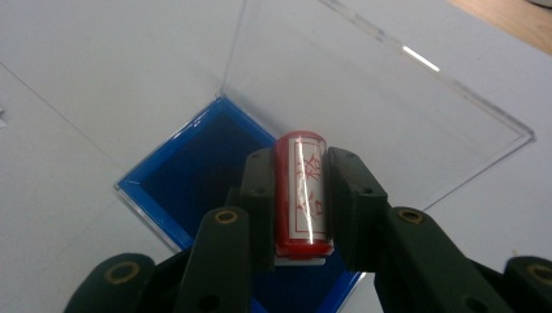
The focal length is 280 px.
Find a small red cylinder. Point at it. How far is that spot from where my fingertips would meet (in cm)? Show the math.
Where the fingertips would meet: pixel (297, 178), depth ~ 11.2 cm
Small red cylinder: pixel (303, 243), depth ~ 9.0 cm
Forward = object depth - fingertip depth = 9.0 - 11.2 = -2.2 cm
Right of the fingertips ~ 0.0 cm
Down from the fingertips ~ 1.9 cm
Straight-line distance = sqrt(forward**2 + right**2 + down**2) = sqrt((-2.2)**2 + 0.0**2 + 1.9**2) = 2.9 cm
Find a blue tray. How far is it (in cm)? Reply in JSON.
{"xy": [177, 185], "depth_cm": 16.0}
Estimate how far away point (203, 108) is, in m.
0.180
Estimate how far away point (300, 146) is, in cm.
10.5
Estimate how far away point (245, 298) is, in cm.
4.9
